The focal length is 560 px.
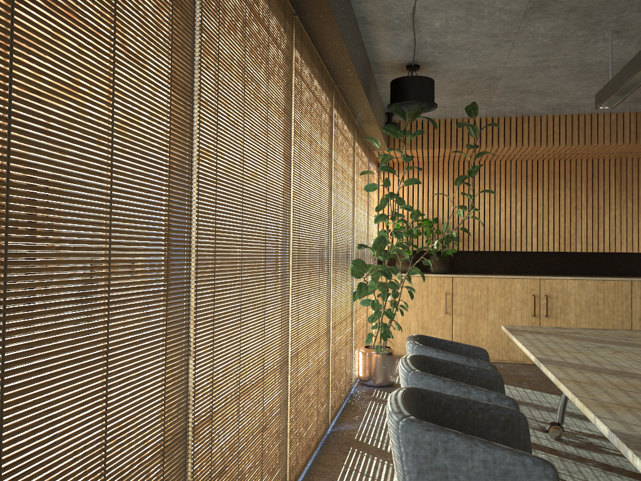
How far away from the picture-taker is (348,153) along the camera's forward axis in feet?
19.3

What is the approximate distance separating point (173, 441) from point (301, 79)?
2.56 metres

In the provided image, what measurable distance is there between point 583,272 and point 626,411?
7058 mm

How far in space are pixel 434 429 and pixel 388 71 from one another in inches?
179

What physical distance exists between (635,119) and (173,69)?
730cm

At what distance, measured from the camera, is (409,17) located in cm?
454

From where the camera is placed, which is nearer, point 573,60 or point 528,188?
point 573,60

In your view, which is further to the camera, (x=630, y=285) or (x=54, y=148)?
(x=630, y=285)

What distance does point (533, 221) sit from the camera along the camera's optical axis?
28.4ft

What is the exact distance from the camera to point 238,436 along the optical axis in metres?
2.56

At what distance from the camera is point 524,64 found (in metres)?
5.62

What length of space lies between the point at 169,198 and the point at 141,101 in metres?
0.33

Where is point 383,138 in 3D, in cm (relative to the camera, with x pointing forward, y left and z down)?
(721, -82, -133)

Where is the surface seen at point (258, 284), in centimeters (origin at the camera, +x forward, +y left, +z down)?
(283, 31, 22)

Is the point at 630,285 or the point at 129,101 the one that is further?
the point at 630,285

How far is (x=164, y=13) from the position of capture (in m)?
1.82

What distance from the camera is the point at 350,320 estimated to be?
239 inches

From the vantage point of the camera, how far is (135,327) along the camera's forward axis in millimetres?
1652

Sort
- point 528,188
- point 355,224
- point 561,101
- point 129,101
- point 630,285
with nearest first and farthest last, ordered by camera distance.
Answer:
point 129,101 < point 355,224 < point 561,101 < point 630,285 < point 528,188

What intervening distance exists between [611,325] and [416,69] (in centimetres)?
480

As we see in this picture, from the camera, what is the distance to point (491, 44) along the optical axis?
5.10m

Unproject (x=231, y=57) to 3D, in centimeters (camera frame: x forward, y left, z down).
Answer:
(243, 39, -80)

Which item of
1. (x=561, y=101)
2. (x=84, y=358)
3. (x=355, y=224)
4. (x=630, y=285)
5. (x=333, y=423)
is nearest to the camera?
(x=84, y=358)
